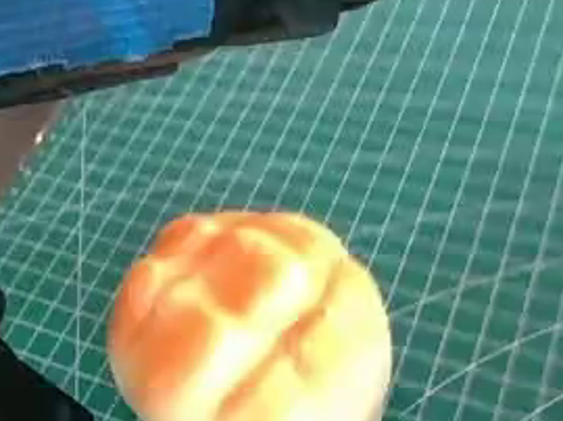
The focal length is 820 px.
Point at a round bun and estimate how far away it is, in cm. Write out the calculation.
Location: (249, 332)
Edge pixels: (109, 343), (388, 343)
Span in the image = 388 - 109 = 279 px
Actual span ≈ 7.4 cm
Distance = focal length × actual span / span in the image = 820 × 7.4 / 279 = 21.7 cm
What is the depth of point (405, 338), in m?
0.243
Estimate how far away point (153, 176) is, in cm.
30.9
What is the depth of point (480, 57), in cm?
30.8
